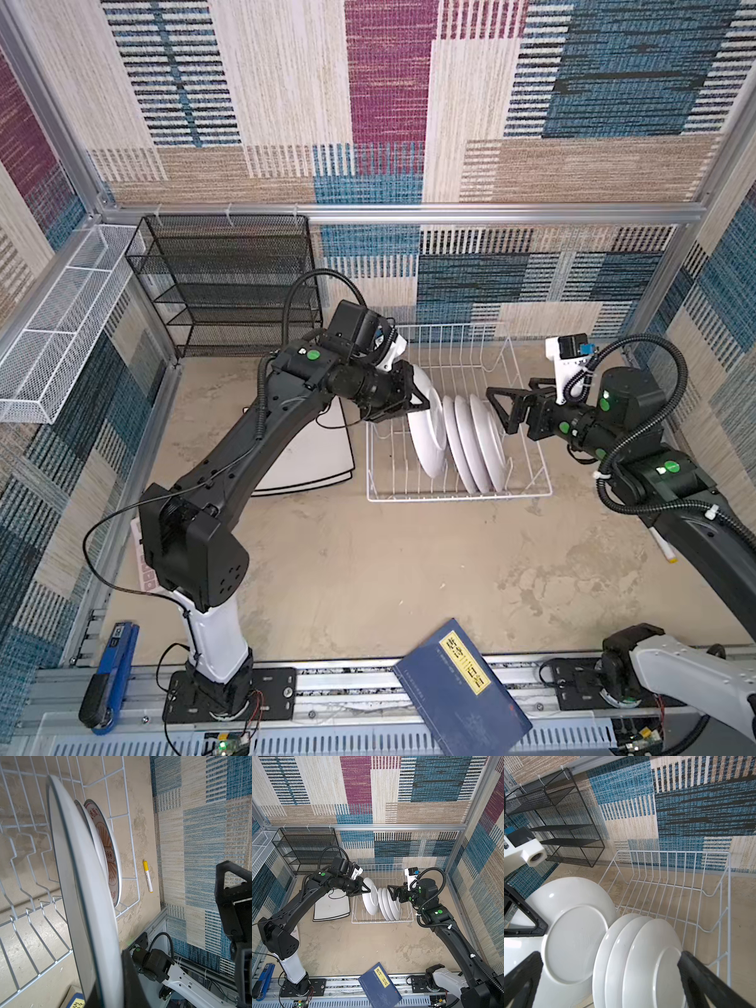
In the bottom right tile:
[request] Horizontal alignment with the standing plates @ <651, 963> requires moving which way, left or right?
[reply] right
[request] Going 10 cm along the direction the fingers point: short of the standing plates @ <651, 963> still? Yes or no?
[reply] no
